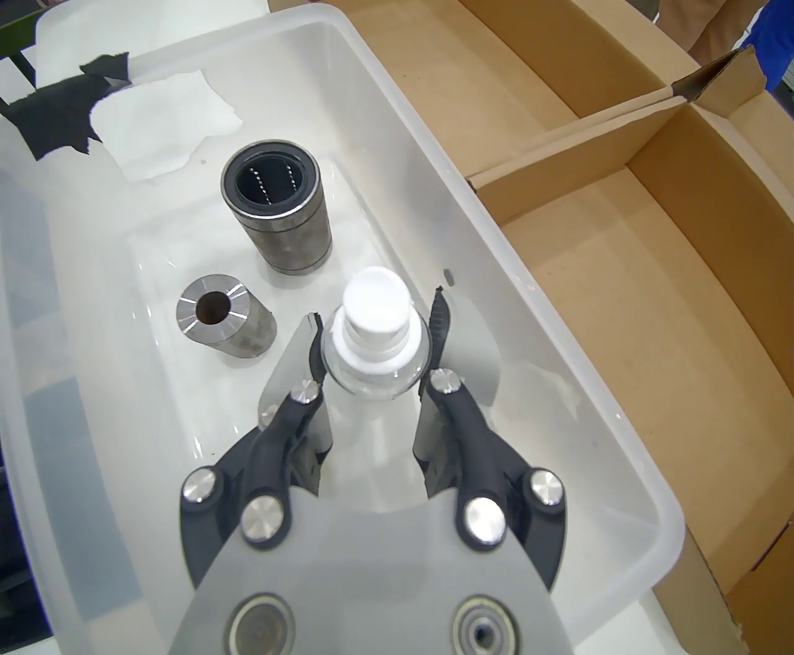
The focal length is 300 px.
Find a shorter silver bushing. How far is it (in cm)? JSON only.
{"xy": [219, 312], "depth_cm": 16.3}
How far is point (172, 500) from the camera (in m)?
0.169
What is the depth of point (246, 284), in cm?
20.8
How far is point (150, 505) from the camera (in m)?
0.167
